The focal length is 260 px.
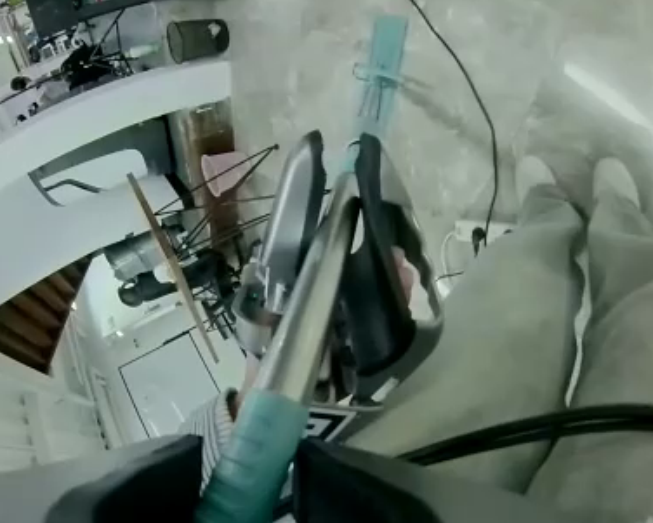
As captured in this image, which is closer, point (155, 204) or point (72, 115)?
point (72, 115)

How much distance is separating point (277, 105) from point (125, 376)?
2705 mm

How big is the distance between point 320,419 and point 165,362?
108.90 inches

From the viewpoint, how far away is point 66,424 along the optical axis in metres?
1.612

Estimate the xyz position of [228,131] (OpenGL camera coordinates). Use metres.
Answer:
(-0.553, 0.820, -1.488)

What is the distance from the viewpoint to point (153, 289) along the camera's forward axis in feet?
4.747

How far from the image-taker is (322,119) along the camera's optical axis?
38.39 inches

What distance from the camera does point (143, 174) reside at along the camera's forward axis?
5.431 ft

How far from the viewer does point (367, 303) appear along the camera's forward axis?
0.477 feet

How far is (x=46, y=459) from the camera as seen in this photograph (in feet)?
3.442

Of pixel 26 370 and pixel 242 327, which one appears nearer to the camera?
pixel 242 327

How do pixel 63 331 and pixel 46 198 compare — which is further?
pixel 63 331

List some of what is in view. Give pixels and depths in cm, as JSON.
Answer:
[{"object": "teal grip", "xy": [254, 457], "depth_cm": 6.8}]

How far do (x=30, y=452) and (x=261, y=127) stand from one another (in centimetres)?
331.4

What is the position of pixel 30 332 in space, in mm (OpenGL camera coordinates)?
(-3194, -661, -1625)

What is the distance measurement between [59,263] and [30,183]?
0.626 m

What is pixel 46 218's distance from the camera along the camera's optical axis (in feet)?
3.983

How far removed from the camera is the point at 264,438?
2.82 inches
